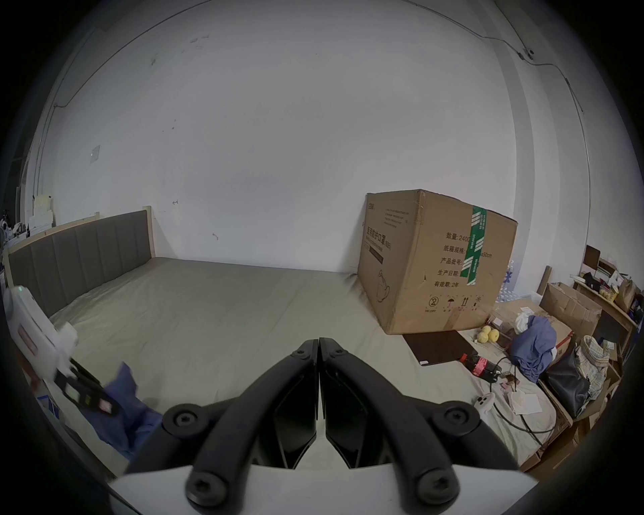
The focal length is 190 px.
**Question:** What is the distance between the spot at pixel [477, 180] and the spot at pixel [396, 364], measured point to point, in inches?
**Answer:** 54.6 in.

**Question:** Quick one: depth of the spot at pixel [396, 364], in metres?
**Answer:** 0.482 m.

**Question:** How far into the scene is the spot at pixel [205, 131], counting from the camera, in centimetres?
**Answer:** 90.1 cm.

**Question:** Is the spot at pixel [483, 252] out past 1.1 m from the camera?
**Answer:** No.

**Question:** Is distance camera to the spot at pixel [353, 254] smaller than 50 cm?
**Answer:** No.

